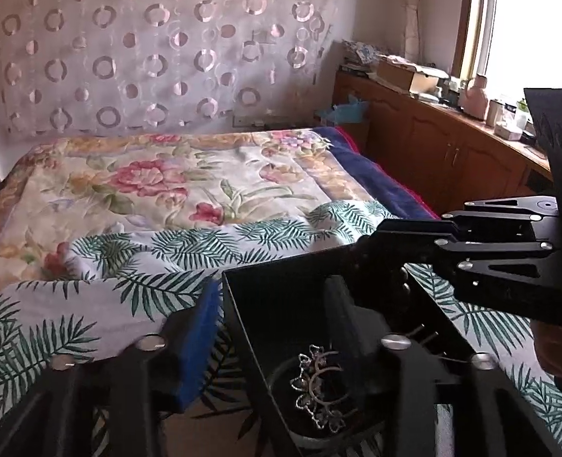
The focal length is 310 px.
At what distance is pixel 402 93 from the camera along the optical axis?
60.06 inches

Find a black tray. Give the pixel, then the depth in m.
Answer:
[254, 287], 0.209 m

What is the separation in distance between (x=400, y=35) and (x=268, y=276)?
2190 mm

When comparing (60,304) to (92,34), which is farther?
(92,34)

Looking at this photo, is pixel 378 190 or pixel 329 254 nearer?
pixel 329 254

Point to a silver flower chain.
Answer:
[319,387]

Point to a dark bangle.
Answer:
[324,437]

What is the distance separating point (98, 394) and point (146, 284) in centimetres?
19.6

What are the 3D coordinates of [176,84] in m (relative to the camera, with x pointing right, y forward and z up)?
(-0.651, 1.687, 0.888)

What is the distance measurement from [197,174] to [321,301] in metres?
0.86

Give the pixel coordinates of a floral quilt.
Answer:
(154, 192)

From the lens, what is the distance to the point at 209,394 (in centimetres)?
18.0

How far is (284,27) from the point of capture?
168.8cm

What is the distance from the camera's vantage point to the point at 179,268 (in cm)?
59.8

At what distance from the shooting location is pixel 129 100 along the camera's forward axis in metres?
1.62

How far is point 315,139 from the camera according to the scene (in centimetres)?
135.7

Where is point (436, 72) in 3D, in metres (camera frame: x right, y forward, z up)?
(0.938, 1.492, 0.911)

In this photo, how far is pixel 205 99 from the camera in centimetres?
181.7

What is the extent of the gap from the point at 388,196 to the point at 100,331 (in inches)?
38.39

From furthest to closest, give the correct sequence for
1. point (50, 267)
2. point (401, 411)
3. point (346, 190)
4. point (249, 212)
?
point (346, 190) > point (249, 212) > point (50, 267) > point (401, 411)

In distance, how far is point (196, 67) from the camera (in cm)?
166.9
